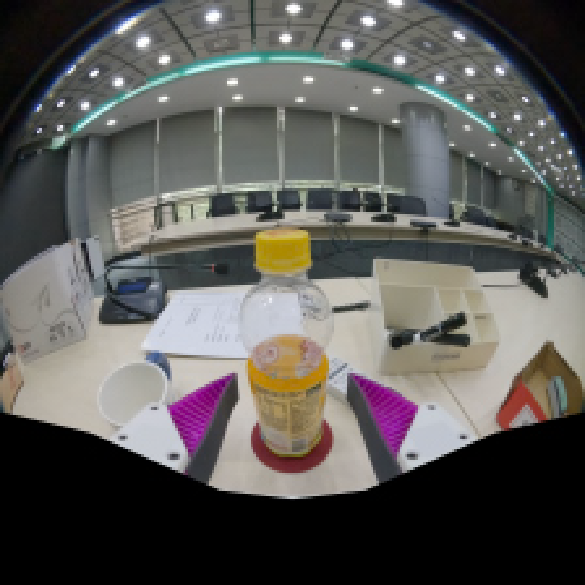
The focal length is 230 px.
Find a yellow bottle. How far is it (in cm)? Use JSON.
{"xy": [285, 322], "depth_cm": 12.3}
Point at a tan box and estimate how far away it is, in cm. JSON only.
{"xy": [406, 296], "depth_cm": 33.8}
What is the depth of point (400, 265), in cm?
37.4
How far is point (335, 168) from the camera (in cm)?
487.5
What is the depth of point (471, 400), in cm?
21.3
